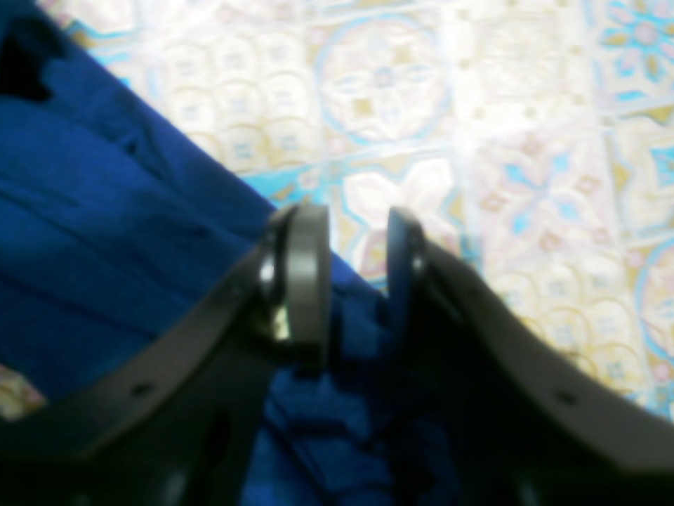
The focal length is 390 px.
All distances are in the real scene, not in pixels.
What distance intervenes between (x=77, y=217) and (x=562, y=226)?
0.278 metres

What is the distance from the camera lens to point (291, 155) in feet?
0.778

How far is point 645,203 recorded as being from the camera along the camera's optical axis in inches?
9.58

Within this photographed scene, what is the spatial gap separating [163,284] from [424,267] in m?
0.152

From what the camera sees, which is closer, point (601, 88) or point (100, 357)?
point (100, 357)

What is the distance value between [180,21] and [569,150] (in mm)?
258

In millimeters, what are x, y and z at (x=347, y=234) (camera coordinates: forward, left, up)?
(235, -6, 11)

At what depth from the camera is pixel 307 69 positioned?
0.790ft

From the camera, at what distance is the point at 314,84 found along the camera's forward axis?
0.240m

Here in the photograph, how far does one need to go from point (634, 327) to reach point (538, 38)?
198mm

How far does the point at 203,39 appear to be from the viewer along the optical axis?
24.0cm

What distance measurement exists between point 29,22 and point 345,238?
22.2 centimetres

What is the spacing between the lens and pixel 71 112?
0.684 ft

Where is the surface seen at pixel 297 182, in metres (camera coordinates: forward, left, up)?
(0.236, 0.024, 0.043)

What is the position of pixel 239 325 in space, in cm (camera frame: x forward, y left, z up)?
(7.7, 1.9, -1.4)

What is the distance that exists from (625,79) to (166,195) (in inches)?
11.75

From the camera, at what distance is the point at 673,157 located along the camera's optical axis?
0.246m

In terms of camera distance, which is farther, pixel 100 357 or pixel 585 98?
pixel 585 98

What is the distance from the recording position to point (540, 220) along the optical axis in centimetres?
24.0

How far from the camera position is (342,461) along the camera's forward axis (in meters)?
0.197
